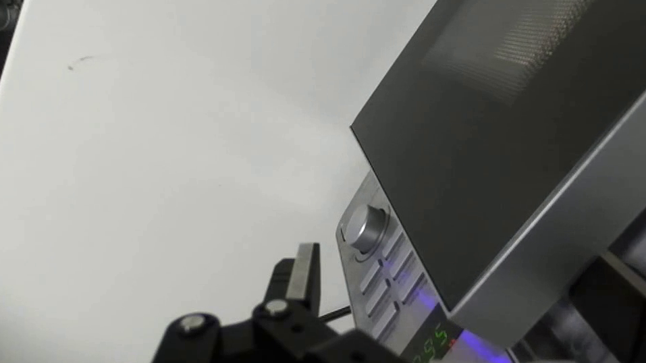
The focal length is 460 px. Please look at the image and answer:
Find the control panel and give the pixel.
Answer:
[376,285]

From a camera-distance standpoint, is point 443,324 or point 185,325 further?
point 443,324

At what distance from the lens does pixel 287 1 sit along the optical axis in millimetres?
341

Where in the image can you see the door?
(501,129)

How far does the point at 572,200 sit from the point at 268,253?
30.8 cm

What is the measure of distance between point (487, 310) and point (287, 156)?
0.256m

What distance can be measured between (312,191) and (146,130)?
0.451 ft

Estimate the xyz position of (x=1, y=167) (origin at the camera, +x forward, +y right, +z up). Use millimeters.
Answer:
(369, -243, 10)

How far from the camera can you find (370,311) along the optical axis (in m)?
0.256

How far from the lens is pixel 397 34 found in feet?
1.162

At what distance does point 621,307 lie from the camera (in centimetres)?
12.3

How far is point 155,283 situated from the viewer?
41.2cm

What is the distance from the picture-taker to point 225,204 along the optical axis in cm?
39.1

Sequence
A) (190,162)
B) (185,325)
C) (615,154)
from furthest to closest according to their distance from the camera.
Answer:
(190,162)
(615,154)
(185,325)

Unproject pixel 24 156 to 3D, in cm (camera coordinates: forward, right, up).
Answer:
(36.6, -22.5, 1.9)

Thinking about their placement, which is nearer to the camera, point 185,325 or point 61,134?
point 185,325

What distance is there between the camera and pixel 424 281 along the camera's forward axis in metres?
0.222

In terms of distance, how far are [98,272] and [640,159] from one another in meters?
0.404

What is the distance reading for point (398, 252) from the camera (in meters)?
0.262
